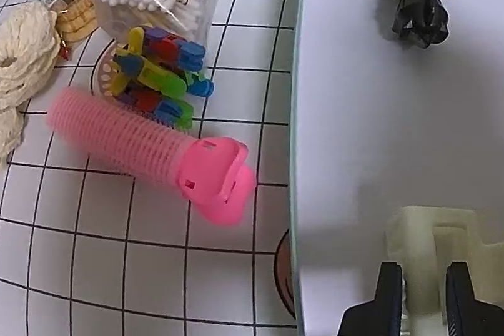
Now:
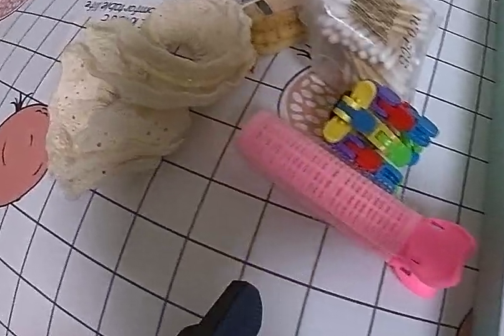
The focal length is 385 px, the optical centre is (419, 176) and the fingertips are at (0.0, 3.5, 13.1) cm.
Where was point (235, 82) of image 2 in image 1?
[42, 71]
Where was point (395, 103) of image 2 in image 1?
[160, 38]
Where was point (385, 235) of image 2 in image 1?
[161, 166]
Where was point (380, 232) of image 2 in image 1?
[156, 165]
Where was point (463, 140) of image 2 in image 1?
[265, 57]
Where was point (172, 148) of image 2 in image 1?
[8, 148]
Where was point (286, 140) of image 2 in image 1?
[78, 107]
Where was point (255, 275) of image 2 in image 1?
[84, 243]
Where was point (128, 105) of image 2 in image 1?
out of view
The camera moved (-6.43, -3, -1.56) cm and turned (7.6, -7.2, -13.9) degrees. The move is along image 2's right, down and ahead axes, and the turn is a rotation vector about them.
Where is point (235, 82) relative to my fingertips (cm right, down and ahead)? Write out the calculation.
Same point in image 1: (42, 71)
Lens distortion: too large to triangulate
Depth ≈ 14.9 cm
Right of the camera ≈ -8.0 cm
Down from the camera ≈ -4.0 cm
Offset = (right, down, depth) − fingertips = (-8.0, -4.0, 14.9) − (0.0, 3.5, 13.1) = (-8.0, -7.5, 1.8) cm
Between the fingers? no
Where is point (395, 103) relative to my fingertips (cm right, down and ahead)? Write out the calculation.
Same point in image 1: (160, 38)
Lens distortion: too large to triangulate
Depth ≈ 15.9 cm
Right of the camera = (x − centre x) × depth / focal length = (395 − 419) × 15.9 / 385 = -1.0 cm
Down from the camera = (y − centre y) × depth / focal length = (103 − 176) × 15.9 / 385 = -3.0 cm
Offset = (right, down, depth) − fingertips = (-1.0, -3.0, 15.9) − (0.0, 3.5, 13.1) = (-1.0, -6.5, 2.8) cm
Between the fingers? no
